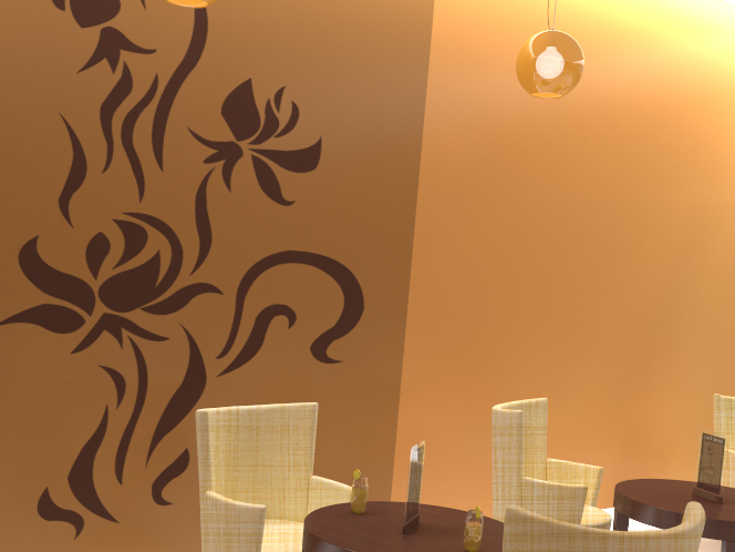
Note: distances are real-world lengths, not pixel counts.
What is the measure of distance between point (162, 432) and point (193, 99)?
1.63m

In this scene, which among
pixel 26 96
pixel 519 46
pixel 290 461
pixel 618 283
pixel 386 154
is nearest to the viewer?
pixel 26 96

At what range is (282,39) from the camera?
5078 millimetres

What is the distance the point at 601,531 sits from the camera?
2778 millimetres

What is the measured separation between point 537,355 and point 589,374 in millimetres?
569

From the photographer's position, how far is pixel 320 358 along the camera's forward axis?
5.35 m

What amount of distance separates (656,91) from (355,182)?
2.78m

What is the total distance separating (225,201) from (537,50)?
1.68 meters

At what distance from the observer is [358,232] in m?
5.46

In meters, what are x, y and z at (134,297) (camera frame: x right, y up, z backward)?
(-1.11, -0.10, -4.63)

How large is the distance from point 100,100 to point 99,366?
122cm

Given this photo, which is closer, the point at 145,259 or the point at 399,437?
the point at 145,259

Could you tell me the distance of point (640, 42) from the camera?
22.7 feet

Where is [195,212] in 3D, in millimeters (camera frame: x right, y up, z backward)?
(-845, 311, -4815)

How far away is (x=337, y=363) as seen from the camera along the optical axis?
5.42 meters

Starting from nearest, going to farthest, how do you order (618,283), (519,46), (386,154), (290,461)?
(290,461)
(386,154)
(519,46)
(618,283)

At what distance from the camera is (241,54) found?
4.93 m

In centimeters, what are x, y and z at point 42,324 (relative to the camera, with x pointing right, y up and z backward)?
(-146, -22, -436)

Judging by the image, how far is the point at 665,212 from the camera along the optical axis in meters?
7.23

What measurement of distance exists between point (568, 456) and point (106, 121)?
3.91m

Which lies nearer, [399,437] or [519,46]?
[399,437]

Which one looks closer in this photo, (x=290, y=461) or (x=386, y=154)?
(x=290, y=461)

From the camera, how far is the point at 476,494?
618 centimetres
